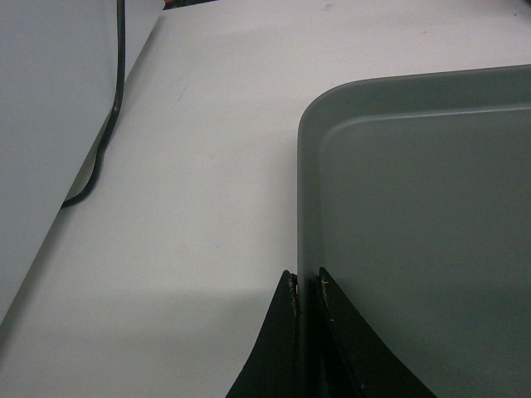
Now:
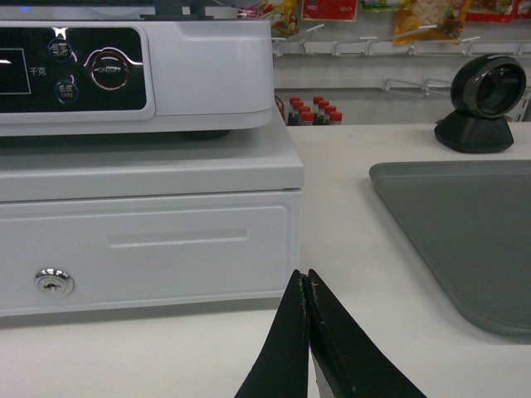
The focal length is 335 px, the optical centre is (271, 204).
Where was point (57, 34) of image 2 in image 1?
out of view
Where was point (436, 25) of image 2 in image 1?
out of view
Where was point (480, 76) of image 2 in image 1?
out of view
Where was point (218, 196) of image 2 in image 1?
out of view
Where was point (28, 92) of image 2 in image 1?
out of view
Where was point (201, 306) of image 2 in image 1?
out of view
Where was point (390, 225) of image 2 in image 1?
hidden
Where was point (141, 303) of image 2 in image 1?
out of view
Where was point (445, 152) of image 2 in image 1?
[512, 39]
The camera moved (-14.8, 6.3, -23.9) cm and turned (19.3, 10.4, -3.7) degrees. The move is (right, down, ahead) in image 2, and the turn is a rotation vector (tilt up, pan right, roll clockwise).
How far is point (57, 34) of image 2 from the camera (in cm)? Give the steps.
Match in image 1: out of view, so can't triangulate
Depth by eye ≈ 15.7 cm
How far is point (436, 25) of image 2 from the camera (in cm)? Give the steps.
Match in image 1: out of view, so can't triangulate
Depth by eye ≈ 97.0 cm
